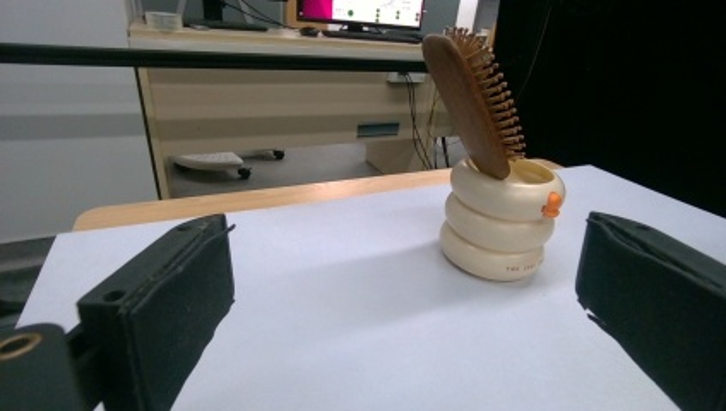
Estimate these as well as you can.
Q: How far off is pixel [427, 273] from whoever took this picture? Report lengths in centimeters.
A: Around 36 cm.
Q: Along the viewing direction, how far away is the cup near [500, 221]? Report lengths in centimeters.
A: Around 32 cm.
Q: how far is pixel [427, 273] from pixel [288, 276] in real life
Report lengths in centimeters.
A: Around 13 cm.
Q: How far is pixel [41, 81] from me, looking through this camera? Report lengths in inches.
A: Around 42 in.
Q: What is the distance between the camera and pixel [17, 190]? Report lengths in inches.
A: Around 46 in.
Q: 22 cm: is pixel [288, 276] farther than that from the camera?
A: Yes.
